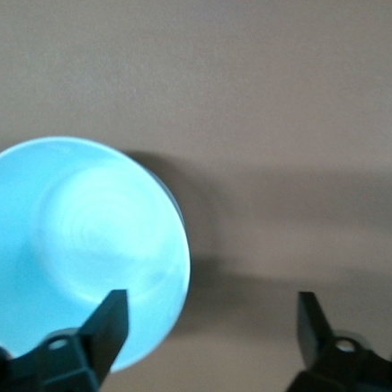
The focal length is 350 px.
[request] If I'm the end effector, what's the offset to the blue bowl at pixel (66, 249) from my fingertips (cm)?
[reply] 9.2 cm left, 1.2 cm up and 4.6 cm forward to reach the blue bowl at pixel (66, 249).
